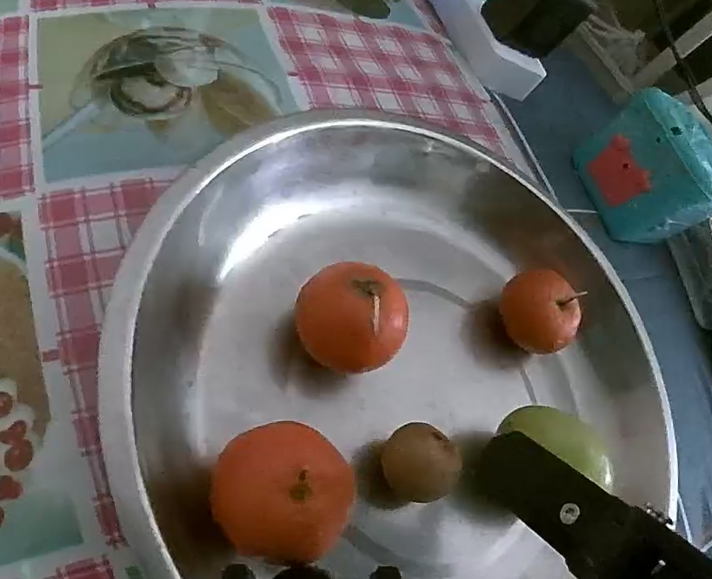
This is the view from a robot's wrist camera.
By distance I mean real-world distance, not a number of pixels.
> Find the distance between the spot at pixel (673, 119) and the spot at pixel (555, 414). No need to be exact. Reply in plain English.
They're about 21 cm apart.
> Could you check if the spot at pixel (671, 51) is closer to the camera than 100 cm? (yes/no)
yes
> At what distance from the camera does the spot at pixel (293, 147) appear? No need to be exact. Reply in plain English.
Maybe 18 cm.
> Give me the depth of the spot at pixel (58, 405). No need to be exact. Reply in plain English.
That's 14 cm.
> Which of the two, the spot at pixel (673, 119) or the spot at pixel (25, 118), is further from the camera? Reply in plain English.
The spot at pixel (673, 119), by depth.
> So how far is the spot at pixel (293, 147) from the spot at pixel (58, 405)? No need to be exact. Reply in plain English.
~11 cm
